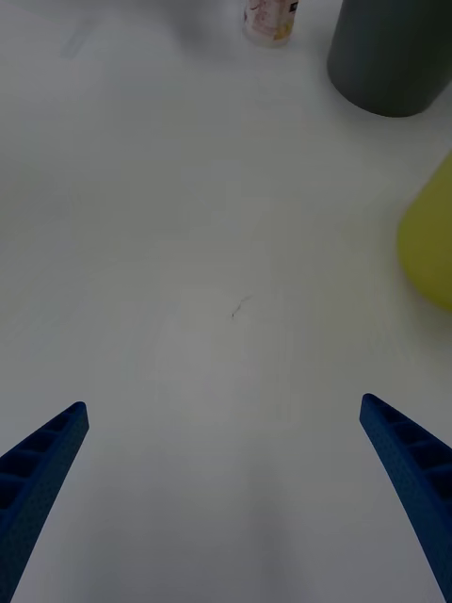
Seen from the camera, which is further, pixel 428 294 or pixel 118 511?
pixel 428 294

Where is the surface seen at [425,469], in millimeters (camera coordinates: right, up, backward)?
(68, -55, -122)

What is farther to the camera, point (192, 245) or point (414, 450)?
point (192, 245)

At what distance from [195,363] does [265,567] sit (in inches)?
6.48

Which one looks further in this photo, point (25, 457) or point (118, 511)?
point (118, 511)

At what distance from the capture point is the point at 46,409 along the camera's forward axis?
29.4 cm

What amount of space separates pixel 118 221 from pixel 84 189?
0.053m

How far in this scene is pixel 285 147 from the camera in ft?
1.451

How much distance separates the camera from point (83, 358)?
31.5 centimetres

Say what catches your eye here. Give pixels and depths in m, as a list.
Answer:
- green bin [428,245]: 0.345 m
- gray bin [391,57]: 0.416 m

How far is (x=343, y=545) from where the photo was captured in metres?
0.287

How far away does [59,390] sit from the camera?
0.302 metres

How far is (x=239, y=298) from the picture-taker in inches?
14.10

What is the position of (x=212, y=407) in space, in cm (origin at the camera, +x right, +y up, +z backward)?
(-0.8, -8.8, -31.5)

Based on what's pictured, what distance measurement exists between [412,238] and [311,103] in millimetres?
238

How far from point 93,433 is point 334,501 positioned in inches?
7.95

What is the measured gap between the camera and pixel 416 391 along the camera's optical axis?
34.7cm

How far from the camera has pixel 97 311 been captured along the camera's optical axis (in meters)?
0.334
